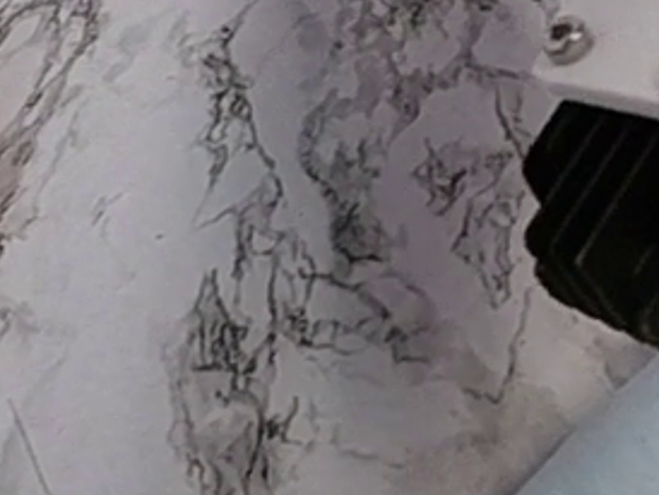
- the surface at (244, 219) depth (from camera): 0.290 m
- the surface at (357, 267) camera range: 0.263 m
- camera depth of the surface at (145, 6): 0.404 m
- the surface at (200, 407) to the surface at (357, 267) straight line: 0.067 m
